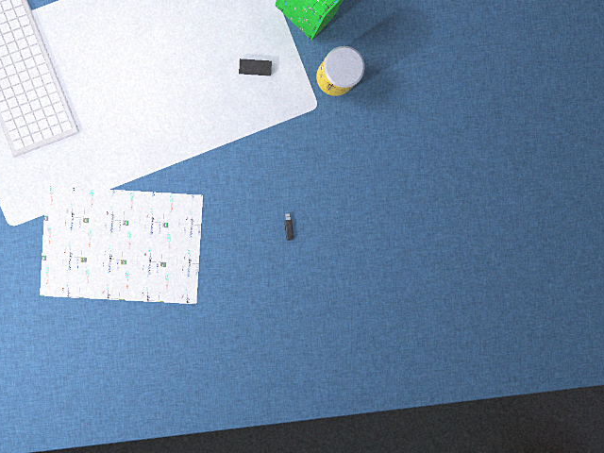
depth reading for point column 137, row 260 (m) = 1.40
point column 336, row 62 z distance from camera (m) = 1.32
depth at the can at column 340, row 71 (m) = 1.32
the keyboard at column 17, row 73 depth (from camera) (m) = 1.35
